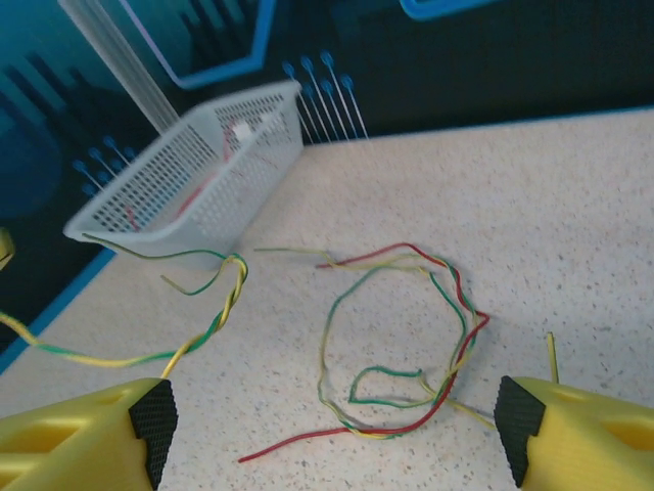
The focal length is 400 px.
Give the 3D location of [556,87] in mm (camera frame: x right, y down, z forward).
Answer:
(270, -192, 469)

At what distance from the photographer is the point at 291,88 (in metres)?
0.619

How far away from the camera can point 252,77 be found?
2.170ft

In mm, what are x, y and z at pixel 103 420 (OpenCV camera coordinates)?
(-40, 30, 70)

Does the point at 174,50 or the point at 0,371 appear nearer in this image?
the point at 0,371

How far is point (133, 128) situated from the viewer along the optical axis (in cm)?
78.4

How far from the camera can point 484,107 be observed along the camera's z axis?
0.526 m

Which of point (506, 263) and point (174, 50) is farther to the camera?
point (174, 50)

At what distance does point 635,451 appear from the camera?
0.060 metres

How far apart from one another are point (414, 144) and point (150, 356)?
432 mm

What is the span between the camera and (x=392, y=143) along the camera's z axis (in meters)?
0.581

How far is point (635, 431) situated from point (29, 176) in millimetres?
809

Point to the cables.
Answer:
(462, 307)

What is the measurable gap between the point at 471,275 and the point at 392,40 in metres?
0.333

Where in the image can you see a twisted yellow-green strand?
(234, 294)

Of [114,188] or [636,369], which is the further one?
[114,188]

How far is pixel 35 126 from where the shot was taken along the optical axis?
2.136ft

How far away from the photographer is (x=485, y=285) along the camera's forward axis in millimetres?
350

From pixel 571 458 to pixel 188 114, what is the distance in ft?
2.579
